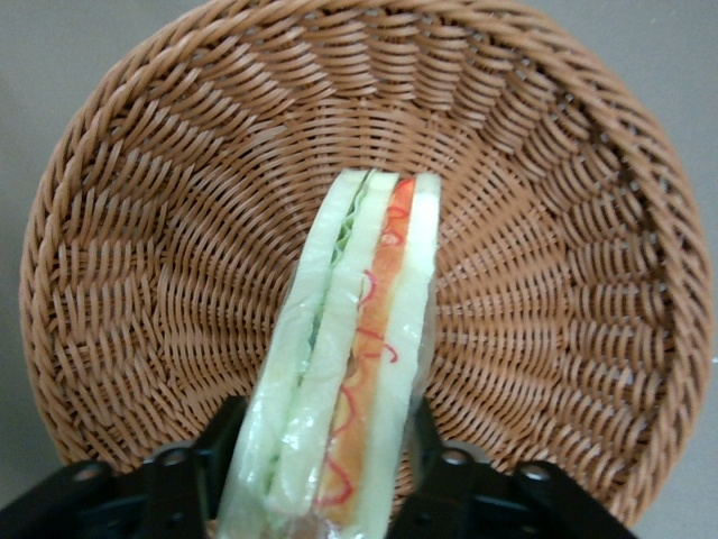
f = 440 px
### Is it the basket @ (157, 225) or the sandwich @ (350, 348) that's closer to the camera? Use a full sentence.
Measured from the camera, the closer of the basket @ (157, 225) and the sandwich @ (350, 348) is the sandwich.

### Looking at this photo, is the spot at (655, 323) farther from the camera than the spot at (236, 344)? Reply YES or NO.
NO

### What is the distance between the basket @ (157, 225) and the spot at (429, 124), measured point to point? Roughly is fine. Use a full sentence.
The distance from the basket @ (157, 225) to the spot at (429, 124) is 6 inches.

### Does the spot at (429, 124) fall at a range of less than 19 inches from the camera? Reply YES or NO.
YES

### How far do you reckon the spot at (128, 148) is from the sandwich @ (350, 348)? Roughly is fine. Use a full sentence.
A string stretched from the spot at (128, 148) to the sandwich @ (350, 348) would measure 5 inches.

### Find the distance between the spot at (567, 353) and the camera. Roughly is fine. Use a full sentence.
Along the camera's viewing axis, the spot at (567, 353) is 9 inches out.

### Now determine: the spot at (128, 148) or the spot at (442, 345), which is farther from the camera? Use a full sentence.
As for the spot at (128, 148) and the spot at (442, 345), the farther away is the spot at (442, 345).

